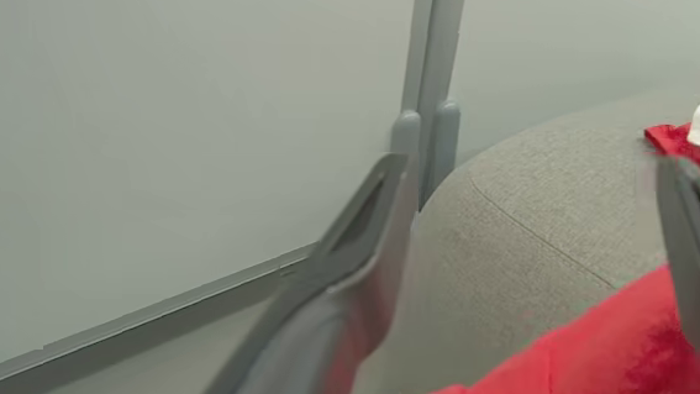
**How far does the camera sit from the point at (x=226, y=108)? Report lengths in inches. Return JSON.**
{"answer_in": 24.5}

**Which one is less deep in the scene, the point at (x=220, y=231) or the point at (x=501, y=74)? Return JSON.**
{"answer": "point at (x=220, y=231)"}

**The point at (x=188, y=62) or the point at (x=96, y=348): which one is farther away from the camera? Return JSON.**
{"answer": "point at (x=96, y=348)"}

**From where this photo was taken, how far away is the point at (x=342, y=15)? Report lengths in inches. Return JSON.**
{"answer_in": 25.2}

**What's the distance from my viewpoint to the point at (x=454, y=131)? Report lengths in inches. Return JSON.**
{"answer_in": 32.2}

